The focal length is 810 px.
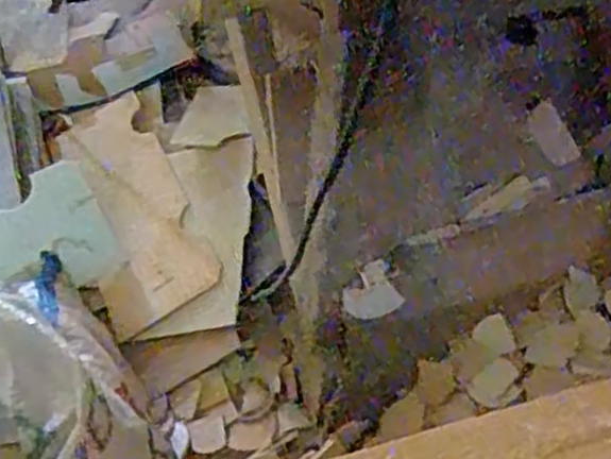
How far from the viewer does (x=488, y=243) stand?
2.493 feet

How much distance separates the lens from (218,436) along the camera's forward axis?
0.86 meters

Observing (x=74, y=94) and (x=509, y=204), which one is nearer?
(x=509, y=204)

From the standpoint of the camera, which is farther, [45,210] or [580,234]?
[45,210]

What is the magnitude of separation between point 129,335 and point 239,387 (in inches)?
5.76

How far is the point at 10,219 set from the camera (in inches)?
38.01

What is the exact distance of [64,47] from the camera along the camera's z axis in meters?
1.31

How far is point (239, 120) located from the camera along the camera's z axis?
103.1 cm

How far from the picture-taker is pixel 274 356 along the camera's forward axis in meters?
0.90

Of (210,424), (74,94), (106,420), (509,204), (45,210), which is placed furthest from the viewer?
(74,94)

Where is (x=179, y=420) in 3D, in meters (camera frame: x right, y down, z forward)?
(-0.132, 0.199, 0.881)

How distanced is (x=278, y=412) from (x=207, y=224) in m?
0.25

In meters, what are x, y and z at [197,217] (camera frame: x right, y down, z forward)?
(-0.132, -0.015, 1.005)

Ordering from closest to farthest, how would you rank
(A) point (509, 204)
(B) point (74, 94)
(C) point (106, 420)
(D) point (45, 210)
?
(C) point (106, 420), (A) point (509, 204), (D) point (45, 210), (B) point (74, 94)

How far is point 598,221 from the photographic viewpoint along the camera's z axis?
777 millimetres

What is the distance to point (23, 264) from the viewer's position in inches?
37.76

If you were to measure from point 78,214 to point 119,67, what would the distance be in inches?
13.25

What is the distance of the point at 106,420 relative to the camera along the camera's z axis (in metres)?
0.62

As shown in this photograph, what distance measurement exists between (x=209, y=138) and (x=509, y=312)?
0.46 m

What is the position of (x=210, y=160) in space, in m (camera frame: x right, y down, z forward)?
(-0.119, -0.087, 1.039)

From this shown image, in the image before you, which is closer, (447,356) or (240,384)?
(447,356)

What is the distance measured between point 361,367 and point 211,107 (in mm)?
432

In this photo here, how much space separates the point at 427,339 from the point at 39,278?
1.450ft
